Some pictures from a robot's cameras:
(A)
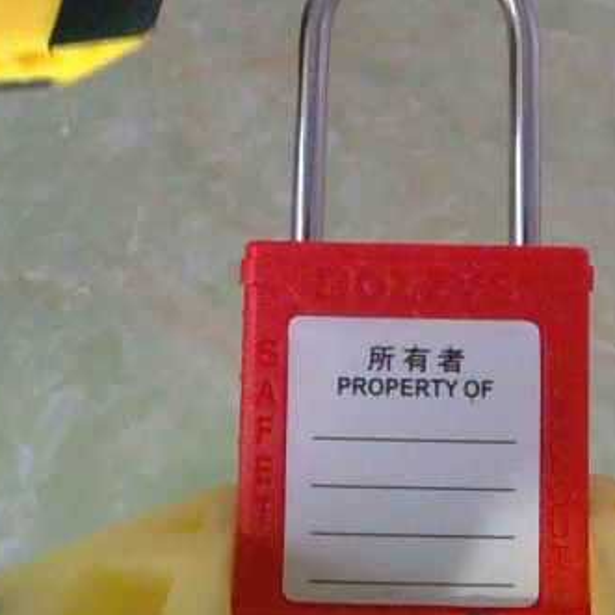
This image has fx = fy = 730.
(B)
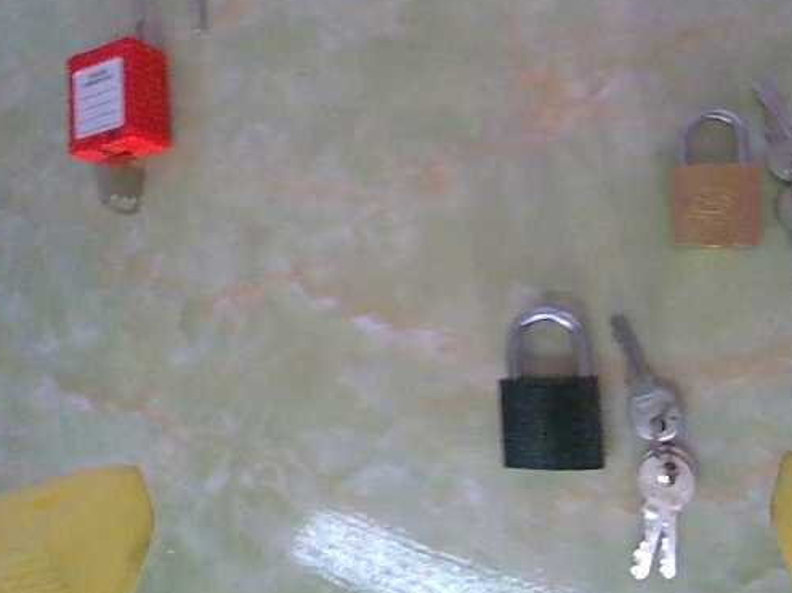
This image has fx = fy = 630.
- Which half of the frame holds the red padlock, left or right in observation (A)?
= right
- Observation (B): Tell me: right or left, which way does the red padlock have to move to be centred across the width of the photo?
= right
